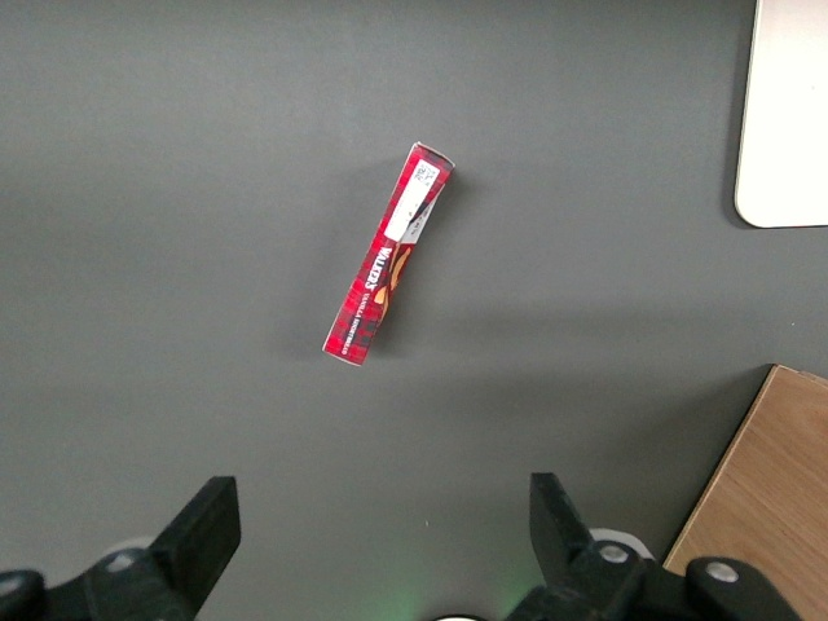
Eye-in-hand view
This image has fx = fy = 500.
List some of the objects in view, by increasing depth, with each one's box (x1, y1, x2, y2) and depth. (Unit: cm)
1. red plaid cookie box: [323, 142, 454, 365], 43.6 cm
2. brown wooden board: [665, 366, 828, 620], 52.6 cm

